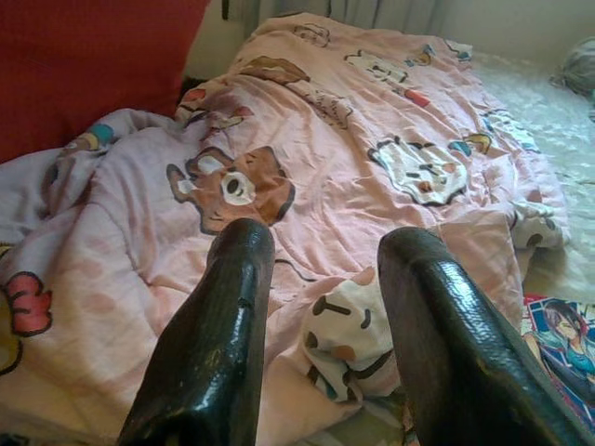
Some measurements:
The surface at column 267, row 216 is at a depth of 49.4 centimeters.
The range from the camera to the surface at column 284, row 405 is 31.6 centimeters.
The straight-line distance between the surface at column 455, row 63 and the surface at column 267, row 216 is 97.4 centimeters.
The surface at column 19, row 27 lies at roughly 33.8 centimeters from the camera.
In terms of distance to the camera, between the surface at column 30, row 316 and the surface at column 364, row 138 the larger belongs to the surface at column 364, row 138.
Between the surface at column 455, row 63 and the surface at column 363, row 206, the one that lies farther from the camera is the surface at column 455, row 63.
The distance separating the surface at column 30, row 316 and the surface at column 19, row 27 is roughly 26.3 centimeters.
